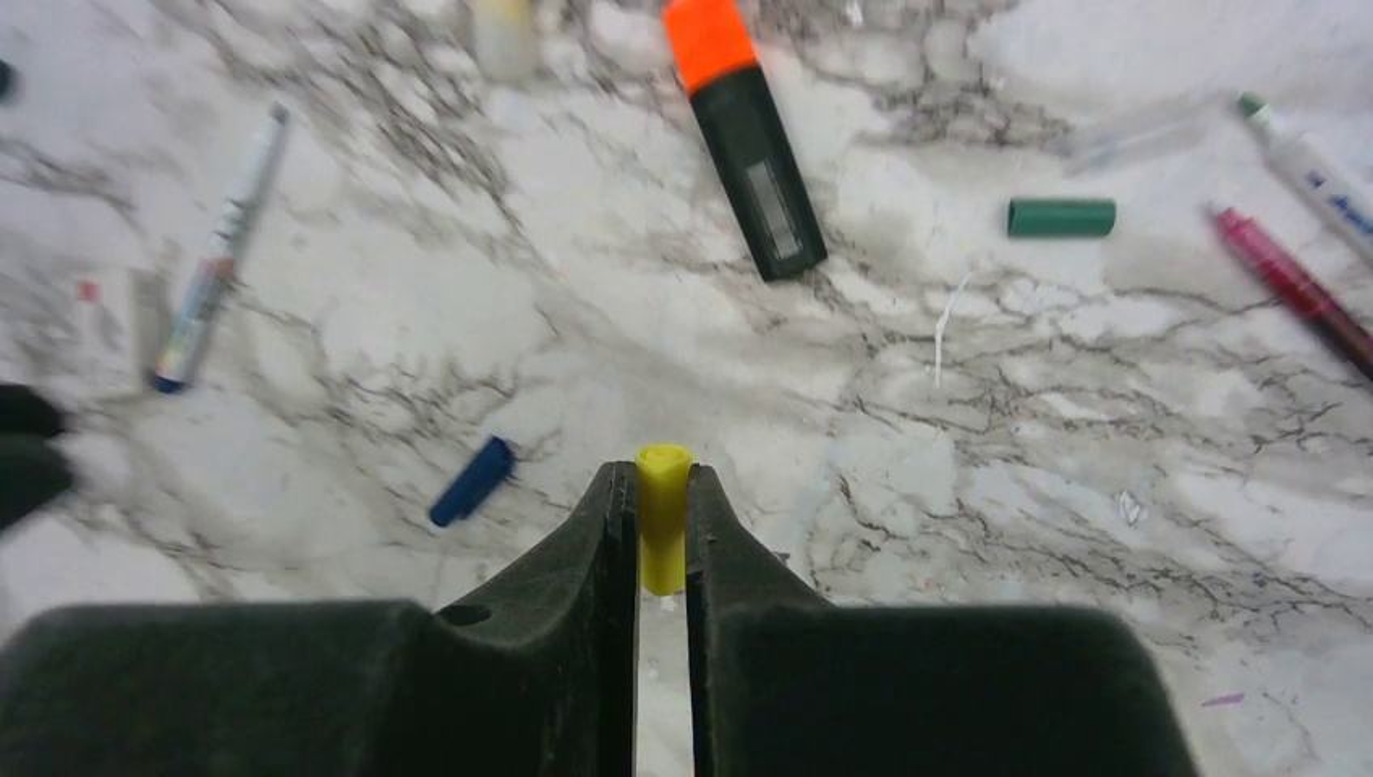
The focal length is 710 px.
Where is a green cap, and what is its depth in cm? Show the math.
Position in the image: (1061, 217)
Edges: (1007, 217), (1116, 217)
Apparent size = 1116 - 1007 = 109 px
Physical size: about 3.3 cm
Depth = focal length * physical size / apparent size = 710 * 3.3 / 109 = 21.5 cm
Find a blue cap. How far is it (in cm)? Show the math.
Position in the image: (470, 481)
Edges: (439, 526), (509, 446)
Apparent size = sqrt((509 - 439)^2 + (526 - 446)^2) = 106 px
Physical size: about 4.3 cm
Depth = focal length * physical size / apparent size = 710 * 4.3 / 106 = 28.8 cm
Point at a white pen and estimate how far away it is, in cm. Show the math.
Position in the image: (211, 261)
Edges: (163, 393), (284, 108)
Apparent size = sqrt((284 - 163)^2 + (393 - 108)^2) = 310 px
Physical size: about 13.5 cm
Depth = focal length * physical size / apparent size = 710 * 13.5 / 310 = 30.9 cm
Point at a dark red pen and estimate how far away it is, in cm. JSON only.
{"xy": [1296, 292], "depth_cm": 21.1}
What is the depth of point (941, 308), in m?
0.240
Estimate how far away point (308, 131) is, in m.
0.298
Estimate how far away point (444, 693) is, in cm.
3.7
